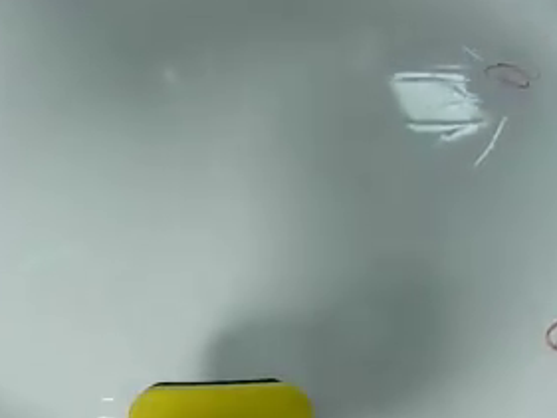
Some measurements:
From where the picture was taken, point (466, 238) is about 196 mm away.
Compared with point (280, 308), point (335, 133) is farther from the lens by 31 mm.
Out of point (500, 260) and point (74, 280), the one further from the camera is point (500, 260).
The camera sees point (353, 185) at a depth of 197 mm.
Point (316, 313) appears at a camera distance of 175 mm.
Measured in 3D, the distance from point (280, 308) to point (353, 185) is 68 mm.
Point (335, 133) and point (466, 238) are 82 mm apart.
